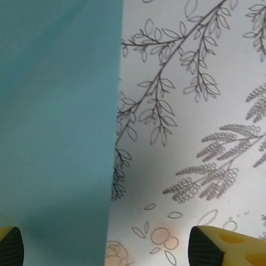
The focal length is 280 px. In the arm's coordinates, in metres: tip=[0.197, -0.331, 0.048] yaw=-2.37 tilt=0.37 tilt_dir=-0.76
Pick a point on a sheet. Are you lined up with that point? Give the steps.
Sheet: pixel (13, 109)
Spot straight below the gripper: (106, 206)
Error right in the image ≈ -0.042 m
Error up in the image ≈ 0.045 m
Image right, in the arm's axes = (cos(yaw), sin(yaw)) = (cos(-2.37), sin(-2.37)) = (-0.717, -0.697)
Image up, in the arm's axes = (-sin(yaw), cos(yaw)) = (0.697, -0.717)
Move = error right × image right + error up × image up = -0.042 × (-0.717, -0.697) + 0.045 × (0.697, -0.717) = (0.061, -0.003) m
New position = tip + move = (0.197, -0.331) + (0.061, -0.003) = (0.258, -0.334) m
Distance to move = √(0.061² + (-0.003)²) = 0.061 m
Lined up (within 0.02 m)? 0.061 ≥ 0.02, so no
